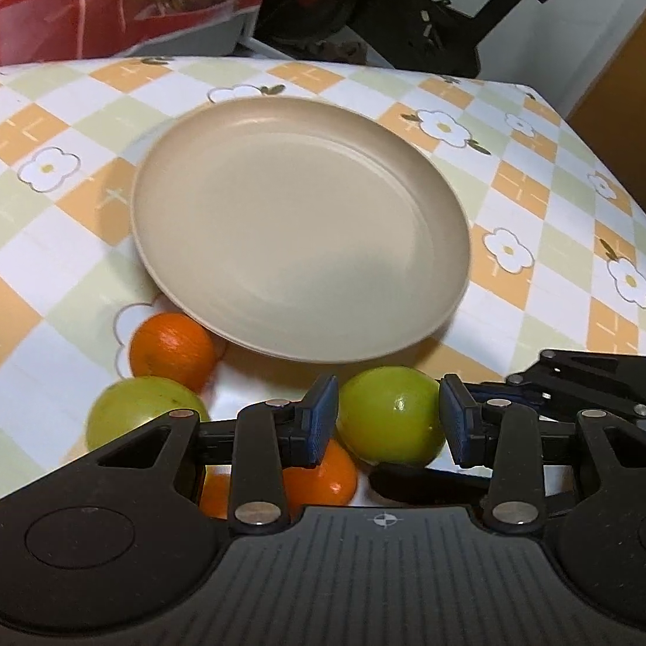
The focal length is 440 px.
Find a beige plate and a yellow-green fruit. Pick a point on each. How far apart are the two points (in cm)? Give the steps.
Beige plate: pixel (289, 222), depth ≈ 24.6 cm
Yellow-green fruit: pixel (387, 420), depth ≈ 15.4 cm
Gap across the image ≈ 10.1 cm
Depth gap = 24.6 - 15.4 = 9.2 cm
Straight-line distance = √(gap across the image² + depth gap²) = √(10.1² + 9.2²) = 13.7 cm
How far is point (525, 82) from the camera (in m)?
1.267
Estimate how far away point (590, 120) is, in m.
0.747
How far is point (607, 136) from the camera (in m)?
0.747
